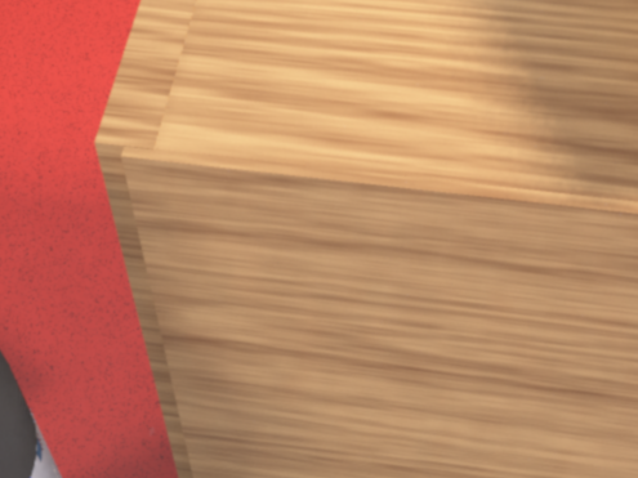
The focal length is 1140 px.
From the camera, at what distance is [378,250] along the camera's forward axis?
343 millimetres

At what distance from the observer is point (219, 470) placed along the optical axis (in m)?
0.501

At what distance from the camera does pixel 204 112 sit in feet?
1.087

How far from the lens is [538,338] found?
371 millimetres

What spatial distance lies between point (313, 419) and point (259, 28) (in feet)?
0.541

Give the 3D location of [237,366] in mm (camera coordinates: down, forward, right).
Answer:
(47, 417, -30)

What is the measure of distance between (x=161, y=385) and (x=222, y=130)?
154mm

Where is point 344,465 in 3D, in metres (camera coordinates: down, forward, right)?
(0.094, 0.476, 0.011)

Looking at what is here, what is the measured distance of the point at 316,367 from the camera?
1.343 ft

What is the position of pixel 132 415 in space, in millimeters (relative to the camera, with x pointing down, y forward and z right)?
(92, 590, -97)

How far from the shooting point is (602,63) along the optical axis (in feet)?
1.122

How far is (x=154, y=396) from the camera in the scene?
0.596 meters

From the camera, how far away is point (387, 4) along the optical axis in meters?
0.356

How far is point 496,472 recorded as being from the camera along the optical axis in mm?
459
